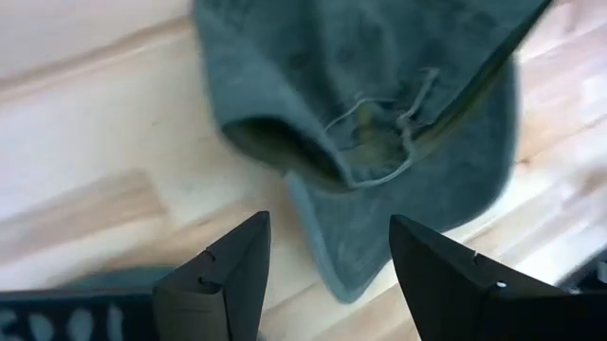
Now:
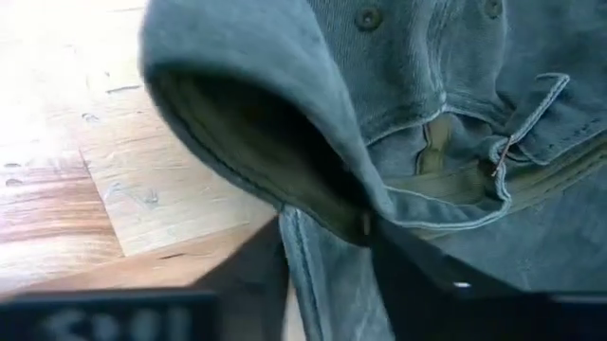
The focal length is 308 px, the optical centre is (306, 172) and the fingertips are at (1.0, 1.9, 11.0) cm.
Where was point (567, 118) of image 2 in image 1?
[437, 94]
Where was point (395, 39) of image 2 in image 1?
[318, 69]
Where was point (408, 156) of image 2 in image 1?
[346, 135]
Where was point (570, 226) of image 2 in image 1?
[459, 158]
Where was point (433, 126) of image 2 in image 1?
[358, 112]
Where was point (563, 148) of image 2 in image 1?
[438, 111]
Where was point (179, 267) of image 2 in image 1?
[210, 229]
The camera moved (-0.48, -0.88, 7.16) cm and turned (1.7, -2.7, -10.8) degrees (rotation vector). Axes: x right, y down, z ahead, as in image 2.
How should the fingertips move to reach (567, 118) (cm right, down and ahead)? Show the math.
Match in image 1: (437, 94)
Lens distortion: small
Without the rotation = (437, 94) rotated by (-1.7, 2.7, 10.8) degrees = (465, 130)
Parallax in x = 465 − 567 = -102 px
Pixels from centre = 465 − 306 = 159 px
Depth = (focal length × move right − pixels from centre × move ahead) / parallax = (308 × (-0.48) − 159 × 7.16) / (-102) = (-147.84 − 1138.44) / (-102) = -1286.28 / (-102) = 12.6 cm
Right of the camera = (x − centre x) × depth / focal length = (567 − 306) × 12.6 / 308 = 10.7 cm
Down from the camera = (y − centre y) × depth / focal length = (118 − 172) × 12.6 / 308 = -2.2 cm
From the fingertips = (right, down, depth) − fingertips = (10.7, -2.2, 12.6) − (1.0, 1.9, 11.0) = (9.7, -4.1, 1.6) cm
Is that point where the fingertips would close? no
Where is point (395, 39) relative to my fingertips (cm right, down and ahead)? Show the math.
Match in image 1: (318, 69)
Lens distortion: small
Without the rotation = (318, 69) rotated by (-1.7, 2.7, 10.8) degrees = (350, 84)
Parallax in x = 350 − 395 = -45 px
Pixels from centre = 350 − 306 = 44 px
Depth = (focal length × move right − pixels from centre × move ahead) / parallax = (308 × (-0.48) − 44 × 7.16) / (-45) = (-147.84 − 315.04) / (-45) = -462.88 / (-45) = 10.3 cm
Right of the camera = (x − centre x) × depth / focal length = (395 − 306) × 10.3 / 308 = 3.0 cm
Down from the camera = (y − centre y) × depth / focal length = (39 − 172) × 10.3 / 308 = -4.4 cm
From the fingertips = (right, down, depth) − fingertips = (3.0, -4.4, 10.3) − (1.0, 1.9, 11.0) = (2.0, -6.3, -0.7) cm
Is that point where the fingertips would close? no
